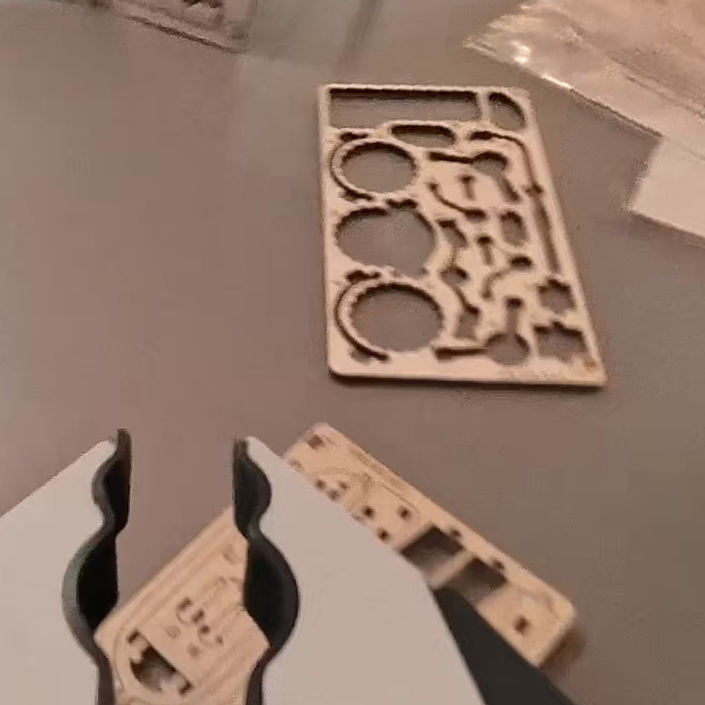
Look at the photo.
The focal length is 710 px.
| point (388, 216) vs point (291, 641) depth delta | 23.0 centimeters |
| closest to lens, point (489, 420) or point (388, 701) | point (388, 701) |
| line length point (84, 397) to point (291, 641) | 17.3 centimeters |
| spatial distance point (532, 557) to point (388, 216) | 15.0 centimeters |
